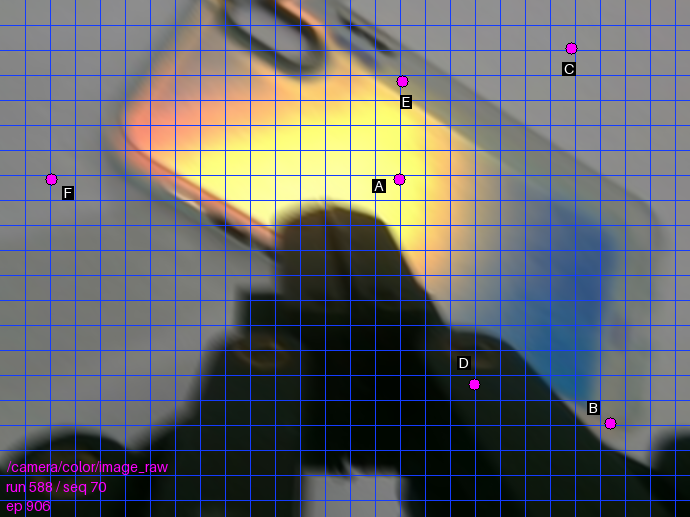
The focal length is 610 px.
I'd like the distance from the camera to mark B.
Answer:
169 millimetres
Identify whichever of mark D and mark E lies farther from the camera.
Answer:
mark E
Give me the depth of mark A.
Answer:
167 millimetres
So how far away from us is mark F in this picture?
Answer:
126 millimetres
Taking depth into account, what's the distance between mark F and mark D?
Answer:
102 millimetres
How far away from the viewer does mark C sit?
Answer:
216 millimetres
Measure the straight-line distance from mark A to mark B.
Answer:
85 millimetres
